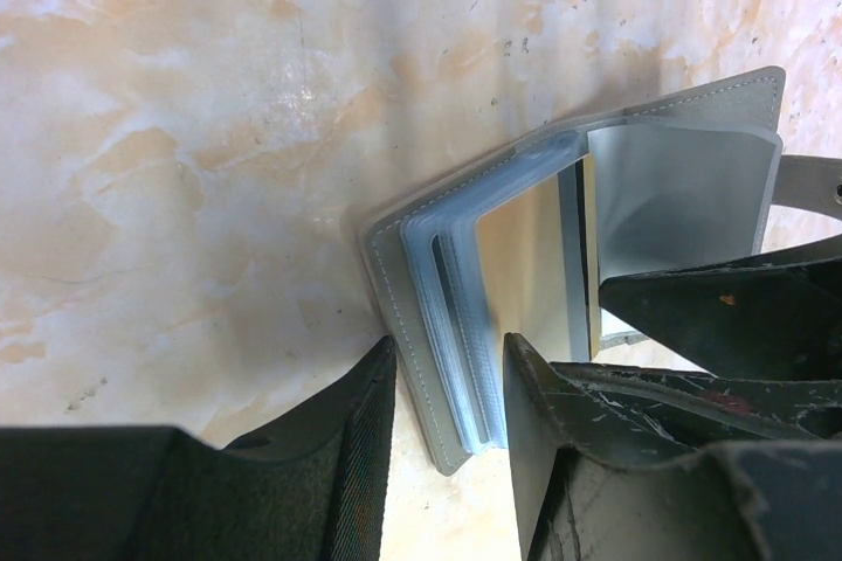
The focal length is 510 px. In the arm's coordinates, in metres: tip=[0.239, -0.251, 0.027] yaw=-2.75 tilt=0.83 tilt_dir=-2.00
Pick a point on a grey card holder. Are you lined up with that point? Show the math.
Grey card holder: at (673, 158)
Going straight down, the gripper lands at: (443, 340)
Error right in the image ≈ 0.081 m
Error up in the image ≈ 0.051 m
Image right, in the arm's axes = (cos(yaw), sin(yaw)) = (cos(-2.75), sin(-2.75)) = (-0.924, -0.382)
Image up, in the arm's axes = (-sin(yaw), cos(yaw)) = (0.382, -0.924)
Move = error right × image right + error up × image up = 0.081 × (-0.924, -0.382) + 0.051 × (0.382, -0.924) = (-0.055, -0.078) m
Goal = tip + move = (0.239, -0.251) + (-0.055, -0.078) = (0.184, -0.329) m
Length of the move = √((-0.055)² + (-0.078)²) = 0.095 m
Lined up (within 0.02 m)? 0.095 ≥ 0.02, so no
